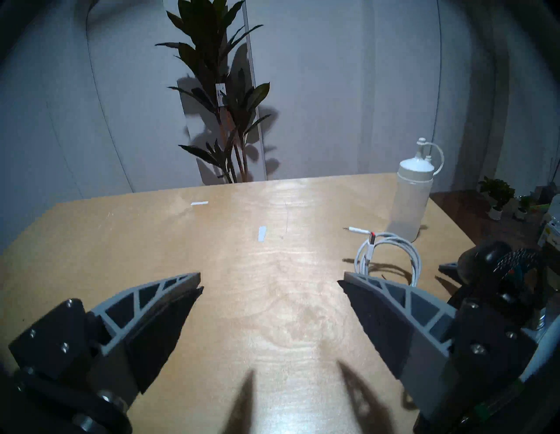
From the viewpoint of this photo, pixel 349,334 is 22 centimetres away.
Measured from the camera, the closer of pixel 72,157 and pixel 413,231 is pixel 413,231.
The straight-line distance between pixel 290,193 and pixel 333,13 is 152 centimetres.
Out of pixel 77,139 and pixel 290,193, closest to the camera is pixel 290,193.
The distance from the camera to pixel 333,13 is 120 centimetres.
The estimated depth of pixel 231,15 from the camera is 93 centimetres.
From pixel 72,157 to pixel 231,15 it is 171 centimetres.
